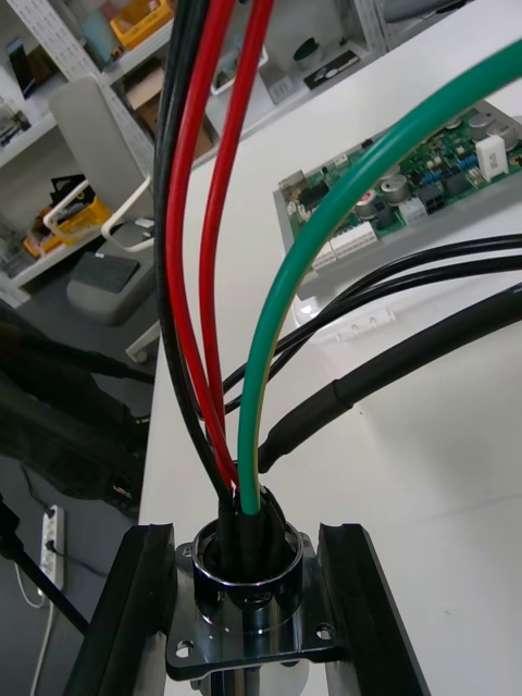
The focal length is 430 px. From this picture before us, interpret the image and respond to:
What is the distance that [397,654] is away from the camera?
7.0 centimetres

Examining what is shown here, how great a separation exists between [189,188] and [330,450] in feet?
2.49

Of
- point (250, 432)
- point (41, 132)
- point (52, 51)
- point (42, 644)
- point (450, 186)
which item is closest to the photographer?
point (250, 432)

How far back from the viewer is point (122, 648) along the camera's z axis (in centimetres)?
6.8

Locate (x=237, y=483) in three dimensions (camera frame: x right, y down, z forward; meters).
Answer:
(-0.004, 0.030, 0.094)

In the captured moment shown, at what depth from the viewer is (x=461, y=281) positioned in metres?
0.33

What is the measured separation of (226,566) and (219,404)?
0.04m

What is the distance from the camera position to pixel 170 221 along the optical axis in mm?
78

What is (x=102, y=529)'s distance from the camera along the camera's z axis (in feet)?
4.75

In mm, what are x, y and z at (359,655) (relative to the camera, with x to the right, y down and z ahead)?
(17, 51, 70)

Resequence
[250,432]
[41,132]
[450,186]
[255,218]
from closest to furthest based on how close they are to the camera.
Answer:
[250,432] < [450,186] < [255,218] < [41,132]

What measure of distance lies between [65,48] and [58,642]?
102.20 inches

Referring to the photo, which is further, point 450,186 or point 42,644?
point 42,644

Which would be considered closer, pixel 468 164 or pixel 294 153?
pixel 468 164

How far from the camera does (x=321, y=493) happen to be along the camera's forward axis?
374 millimetres

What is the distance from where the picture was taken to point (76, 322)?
95.17 inches

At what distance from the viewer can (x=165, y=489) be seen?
0.47 metres

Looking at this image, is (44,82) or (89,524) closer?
(89,524)

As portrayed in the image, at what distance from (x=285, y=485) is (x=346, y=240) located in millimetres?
227

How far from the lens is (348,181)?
2.47 inches

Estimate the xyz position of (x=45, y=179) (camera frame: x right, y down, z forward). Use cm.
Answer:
(-139.2, -109.4, 277.7)

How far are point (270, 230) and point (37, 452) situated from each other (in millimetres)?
658

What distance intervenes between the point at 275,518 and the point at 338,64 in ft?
9.16
